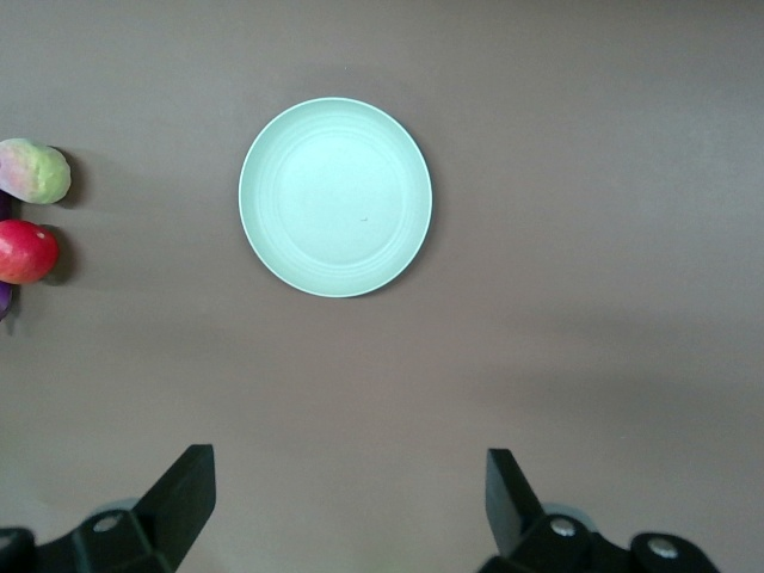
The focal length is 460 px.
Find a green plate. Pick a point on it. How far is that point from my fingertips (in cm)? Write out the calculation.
Where the fingertips would meet: at (354, 456), depth ≈ 16.4 cm
Green plate: at (336, 198), depth ≈ 54.9 cm
Forward = object depth − fingertip depth = 54.9 − 16.4 = 38.5 cm
Right of the fingertips ≈ -4.7 cm
Down from the fingertips ≈ -16.6 cm
Straight-line distance = √(forward² + right² + down²) = √(38.5² + (-4.7)² + (-16.6)²) = 42.2 cm
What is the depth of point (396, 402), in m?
0.593
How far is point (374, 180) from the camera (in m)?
0.539
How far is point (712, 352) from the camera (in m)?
0.534
